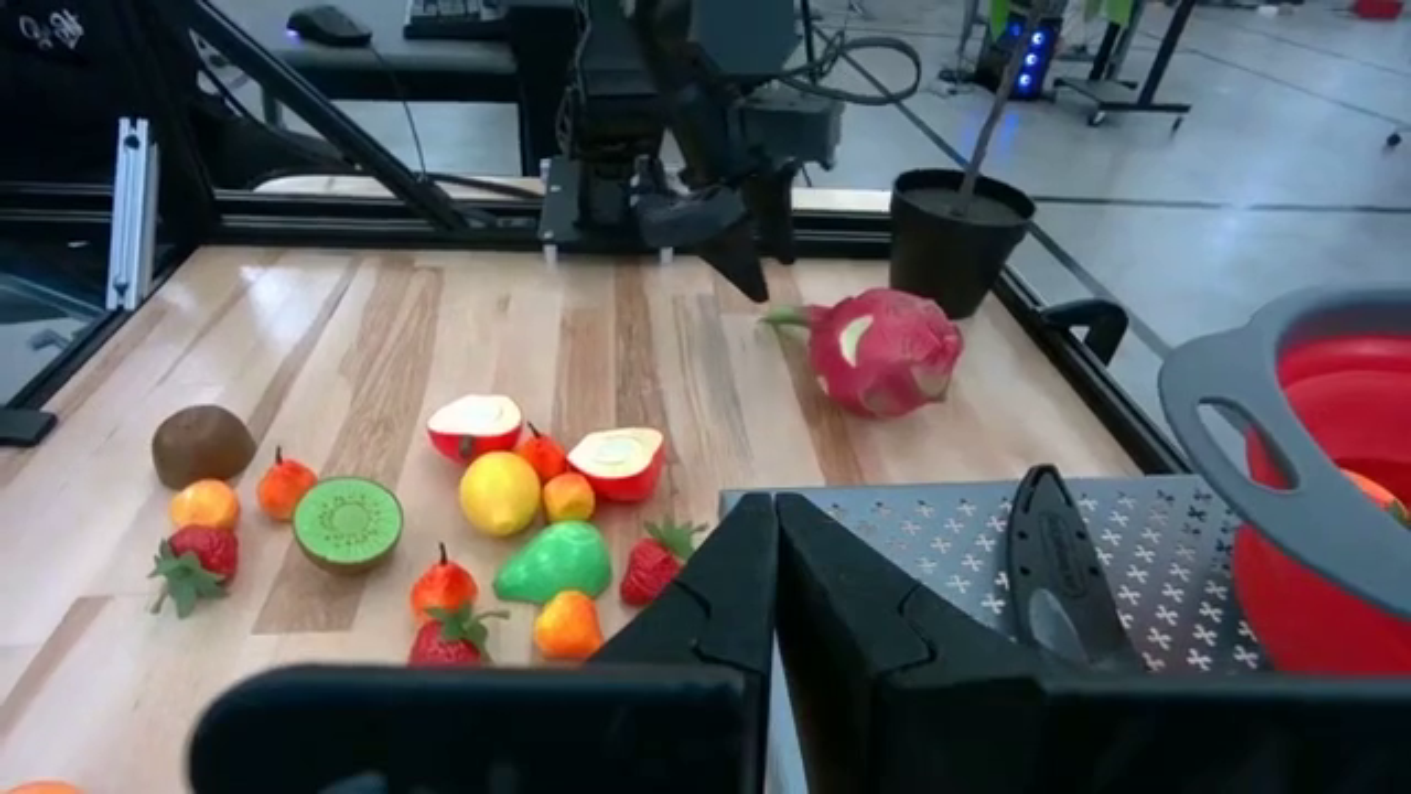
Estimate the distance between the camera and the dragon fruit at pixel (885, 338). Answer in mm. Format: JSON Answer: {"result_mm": 453}
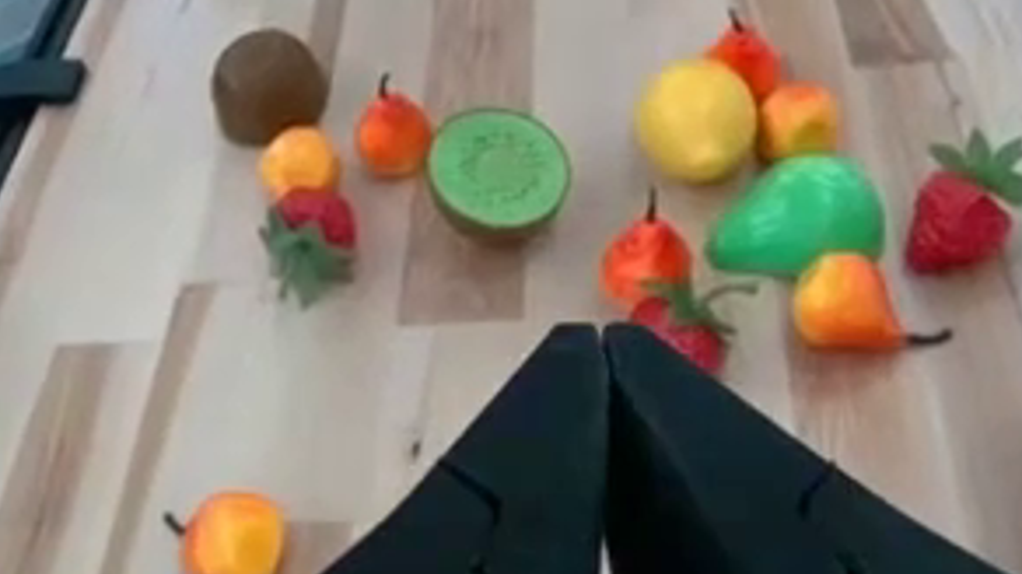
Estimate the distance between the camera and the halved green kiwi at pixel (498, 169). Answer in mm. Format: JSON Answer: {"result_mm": 407}
